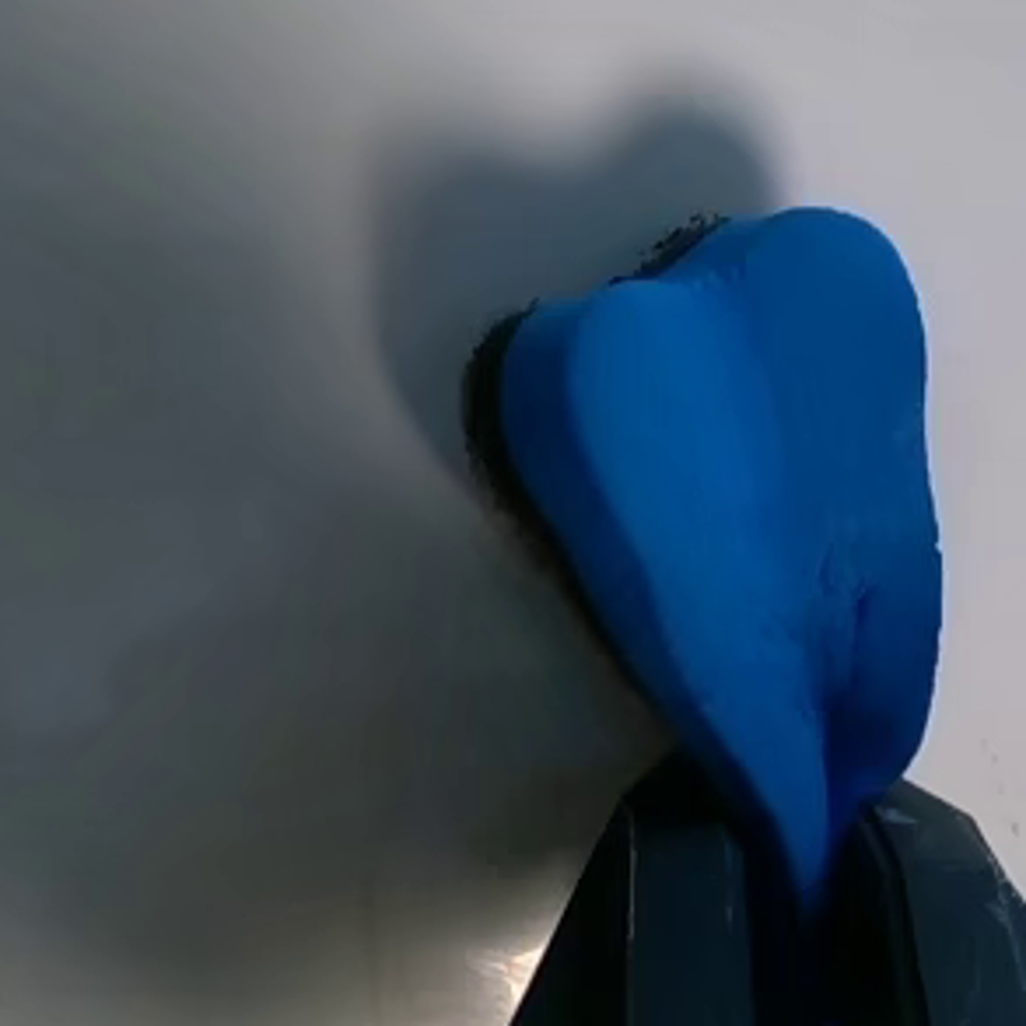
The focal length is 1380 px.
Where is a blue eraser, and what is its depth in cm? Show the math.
Position in the image: (747, 453)
Endpoints: (610, 647), (927, 454)
Apparent size = √((927 − 610)² + (647 − 454)²) = 371 px
Actual size ≈ 2.9 cm
Distance = focal length × actual size / apparent size = 1380 × 2.9 / 371 = 10.8 cm
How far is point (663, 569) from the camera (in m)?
0.101
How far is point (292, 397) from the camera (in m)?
0.106
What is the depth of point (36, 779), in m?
0.106
